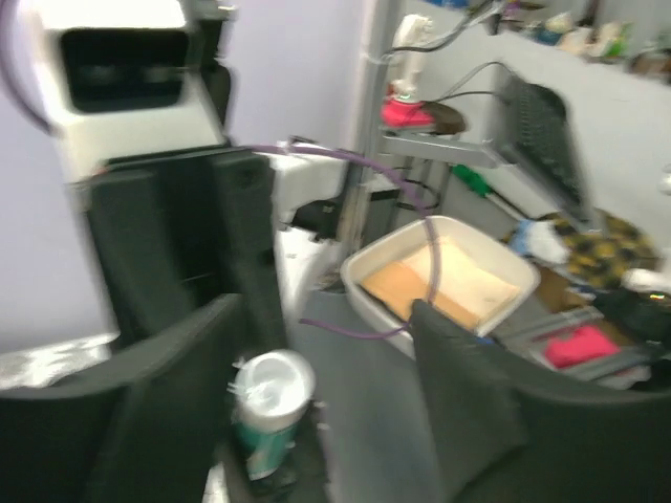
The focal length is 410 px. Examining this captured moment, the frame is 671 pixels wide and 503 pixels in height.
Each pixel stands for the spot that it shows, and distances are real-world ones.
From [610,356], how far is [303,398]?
2.946 feet

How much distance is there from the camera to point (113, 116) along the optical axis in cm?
14.9

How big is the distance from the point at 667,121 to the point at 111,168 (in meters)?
2.406

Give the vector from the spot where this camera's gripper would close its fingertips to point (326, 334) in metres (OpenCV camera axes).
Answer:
(0.000, 0.130, 0.619)

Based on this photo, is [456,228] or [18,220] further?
[456,228]

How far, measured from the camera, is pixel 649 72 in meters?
1.904

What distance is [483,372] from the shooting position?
0.296 feet

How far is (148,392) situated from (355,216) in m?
0.718

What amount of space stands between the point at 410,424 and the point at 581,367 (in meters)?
0.381

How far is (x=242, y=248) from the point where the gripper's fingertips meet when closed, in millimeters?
38

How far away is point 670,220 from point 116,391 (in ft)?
8.013

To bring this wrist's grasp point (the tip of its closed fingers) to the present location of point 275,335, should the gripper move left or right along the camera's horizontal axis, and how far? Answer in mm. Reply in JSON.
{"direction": "left", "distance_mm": 18}

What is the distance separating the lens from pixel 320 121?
2.146 feet

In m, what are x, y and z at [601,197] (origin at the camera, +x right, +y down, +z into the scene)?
(1.444, -0.305, 2.144)

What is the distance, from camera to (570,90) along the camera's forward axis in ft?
7.277

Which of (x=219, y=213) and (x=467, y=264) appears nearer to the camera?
(x=219, y=213)

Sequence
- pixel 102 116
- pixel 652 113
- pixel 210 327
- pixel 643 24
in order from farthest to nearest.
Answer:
1. pixel 643 24
2. pixel 652 113
3. pixel 102 116
4. pixel 210 327

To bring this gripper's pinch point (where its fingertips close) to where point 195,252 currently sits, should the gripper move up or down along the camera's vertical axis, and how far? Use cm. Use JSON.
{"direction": "up", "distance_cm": 1.9}

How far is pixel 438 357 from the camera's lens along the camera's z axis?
125 millimetres

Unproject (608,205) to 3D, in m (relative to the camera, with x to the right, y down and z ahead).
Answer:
(1.465, -0.257, 2.117)

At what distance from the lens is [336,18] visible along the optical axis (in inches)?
22.34

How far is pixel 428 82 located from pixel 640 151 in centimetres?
169.7

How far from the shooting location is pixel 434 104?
6.741ft

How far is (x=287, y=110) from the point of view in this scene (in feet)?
2.054

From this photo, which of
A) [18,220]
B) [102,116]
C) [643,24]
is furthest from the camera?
[643,24]

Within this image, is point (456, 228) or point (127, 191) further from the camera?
point (456, 228)

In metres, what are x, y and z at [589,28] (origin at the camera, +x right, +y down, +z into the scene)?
(1.433, -1.237, 2.217)
